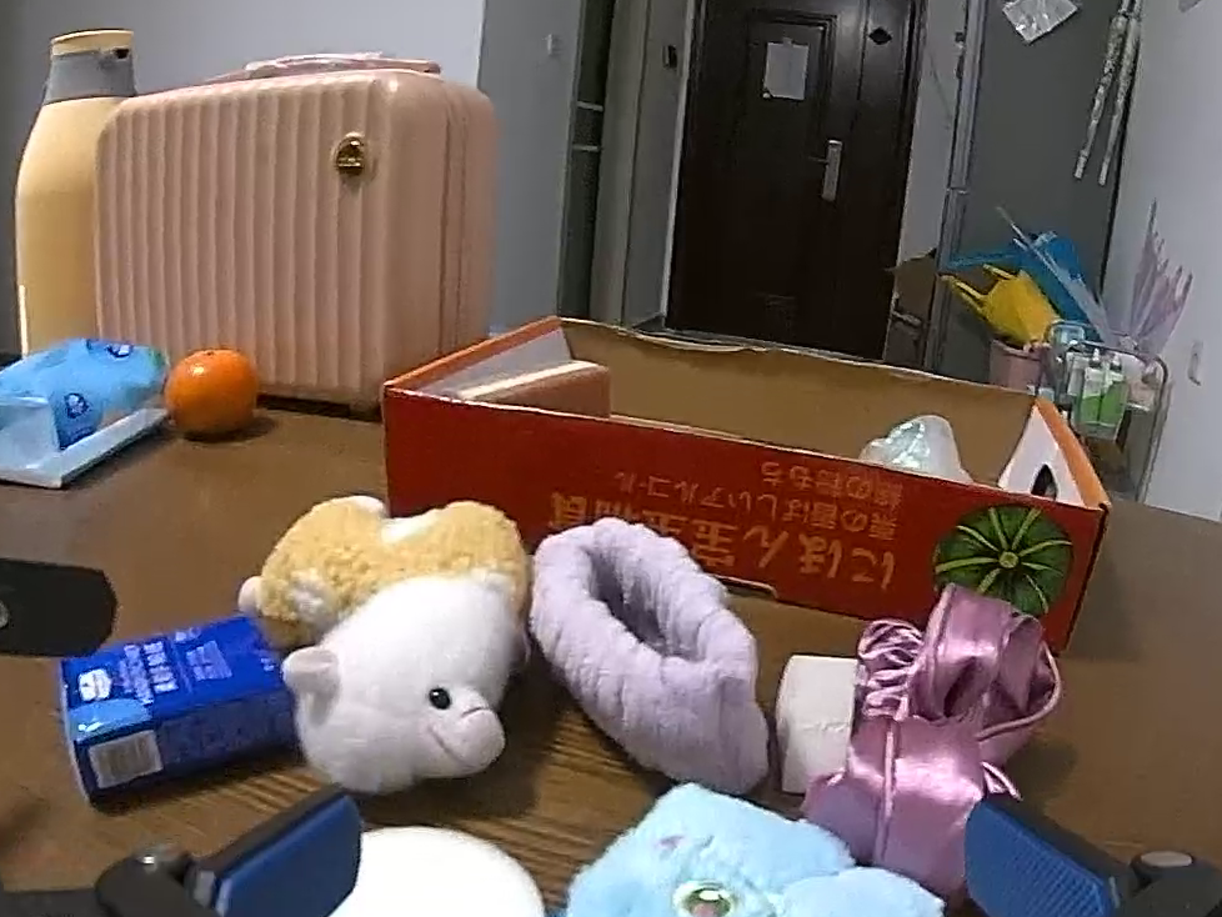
In a left-to-right scan of the image, is the blue pack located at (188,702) met after or before the midpoint?
Before
Is the fluffy lilac scrunchie the wrong answer to 'which is more to the right in this image, the fluffy lilac scrunchie or the blue pack?'
No
